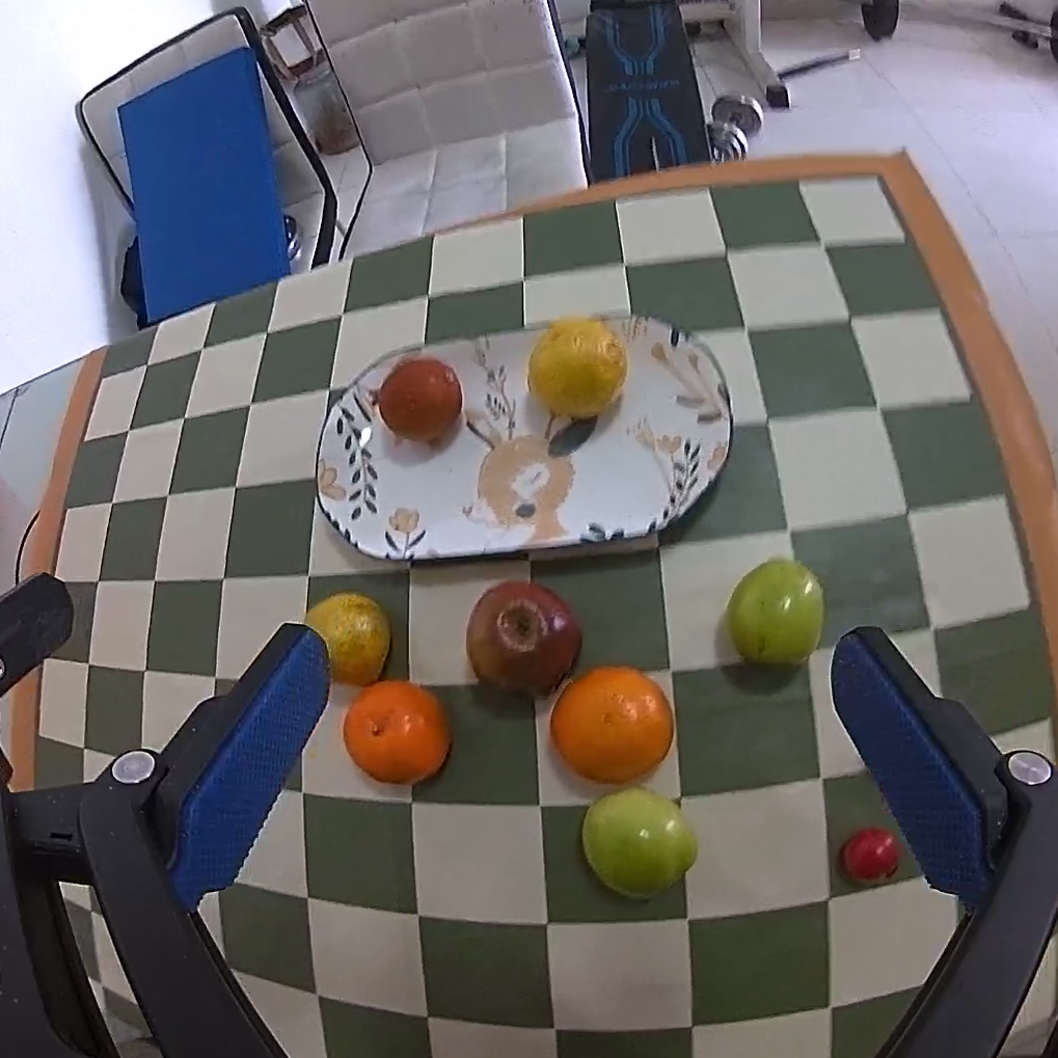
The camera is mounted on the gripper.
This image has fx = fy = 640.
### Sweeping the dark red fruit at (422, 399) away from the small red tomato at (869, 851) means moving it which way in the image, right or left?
left

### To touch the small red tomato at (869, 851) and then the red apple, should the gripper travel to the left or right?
left

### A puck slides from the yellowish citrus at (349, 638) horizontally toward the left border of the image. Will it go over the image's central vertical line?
no

